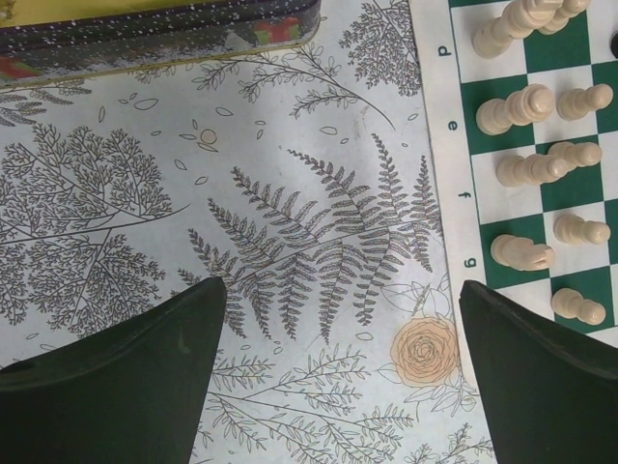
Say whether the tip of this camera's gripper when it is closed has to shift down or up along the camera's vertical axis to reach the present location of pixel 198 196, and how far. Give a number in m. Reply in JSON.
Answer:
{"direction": "up", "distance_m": 0.038}

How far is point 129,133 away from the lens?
0.206 metres

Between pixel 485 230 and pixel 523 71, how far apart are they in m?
0.085

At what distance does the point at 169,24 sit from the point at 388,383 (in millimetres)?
196

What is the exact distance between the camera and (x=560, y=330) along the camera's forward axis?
91mm

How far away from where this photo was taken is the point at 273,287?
216mm

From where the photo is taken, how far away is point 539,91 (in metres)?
0.160

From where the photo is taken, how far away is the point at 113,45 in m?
0.170

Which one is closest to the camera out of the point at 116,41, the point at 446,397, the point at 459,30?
the point at 116,41

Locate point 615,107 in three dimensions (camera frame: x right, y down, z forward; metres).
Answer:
(0.167, -0.068, 0.209)

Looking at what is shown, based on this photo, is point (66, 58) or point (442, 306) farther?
point (442, 306)

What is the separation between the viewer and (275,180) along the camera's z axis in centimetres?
21.0

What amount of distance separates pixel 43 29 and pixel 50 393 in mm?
138

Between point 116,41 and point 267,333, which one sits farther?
point 267,333

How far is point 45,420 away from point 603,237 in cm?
22.4

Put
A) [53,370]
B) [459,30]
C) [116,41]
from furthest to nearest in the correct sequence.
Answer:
[459,30] > [116,41] > [53,370]

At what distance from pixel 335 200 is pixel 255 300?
66 millimetres

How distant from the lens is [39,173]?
0.207 m

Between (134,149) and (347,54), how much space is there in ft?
0.370

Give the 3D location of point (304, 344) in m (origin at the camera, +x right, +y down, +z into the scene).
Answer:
(-0.002, 0.059, 0.220)

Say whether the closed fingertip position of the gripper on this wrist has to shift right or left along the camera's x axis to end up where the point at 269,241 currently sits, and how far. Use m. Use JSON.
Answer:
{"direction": "left", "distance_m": 0.032}

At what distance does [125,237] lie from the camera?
0.212 meters

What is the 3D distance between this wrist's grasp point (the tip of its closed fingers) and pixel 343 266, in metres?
0.068

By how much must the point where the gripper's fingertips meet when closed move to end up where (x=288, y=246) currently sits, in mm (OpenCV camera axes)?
(-23, -13, 66)

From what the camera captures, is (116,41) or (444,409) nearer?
(116,41)

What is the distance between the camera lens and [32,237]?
21.0 cm

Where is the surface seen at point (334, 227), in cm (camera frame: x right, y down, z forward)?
(1.4, -0.2, 21.4)
